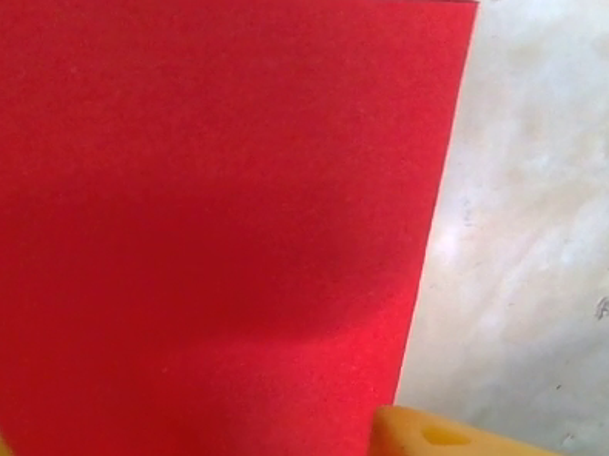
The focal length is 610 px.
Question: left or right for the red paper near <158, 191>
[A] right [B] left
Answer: B

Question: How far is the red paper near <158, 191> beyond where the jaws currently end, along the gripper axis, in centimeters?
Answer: 0.5 cm

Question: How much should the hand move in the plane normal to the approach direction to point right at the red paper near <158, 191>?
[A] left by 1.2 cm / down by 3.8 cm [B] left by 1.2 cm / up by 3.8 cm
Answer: B

